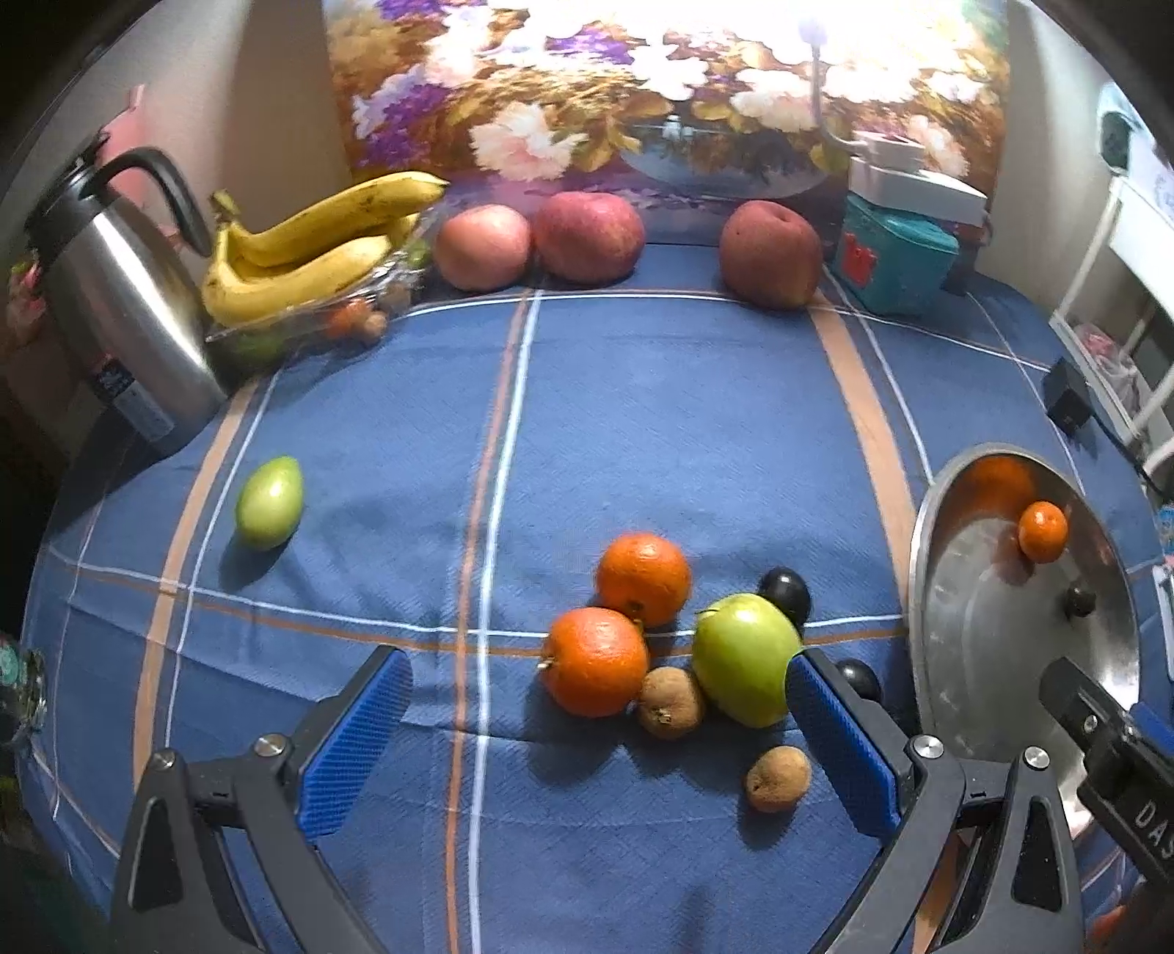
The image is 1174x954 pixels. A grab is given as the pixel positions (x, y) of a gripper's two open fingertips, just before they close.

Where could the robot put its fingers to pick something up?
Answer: [[753, 836], [790, 720]]

